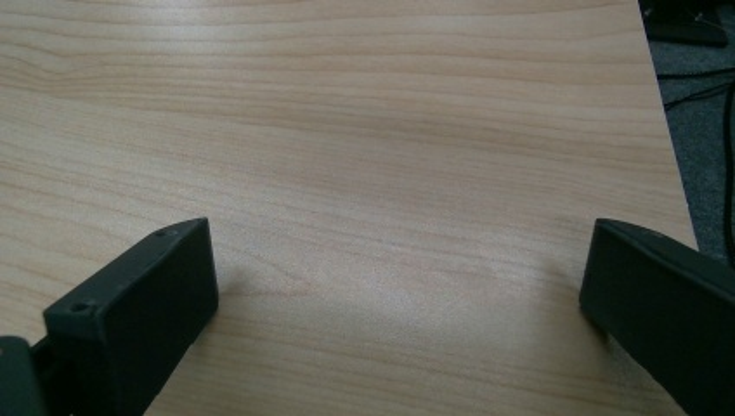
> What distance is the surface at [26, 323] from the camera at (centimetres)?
Somewhere near 9.5 cm.
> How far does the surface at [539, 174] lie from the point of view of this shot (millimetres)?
114 mm.
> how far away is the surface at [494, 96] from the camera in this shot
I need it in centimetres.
Its depth is about 12.8 cm.
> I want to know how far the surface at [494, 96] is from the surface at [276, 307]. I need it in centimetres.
It comes to 9.8 cm.
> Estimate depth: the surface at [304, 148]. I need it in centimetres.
Close to 11.9 cm.
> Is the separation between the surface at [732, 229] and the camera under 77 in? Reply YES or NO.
YES
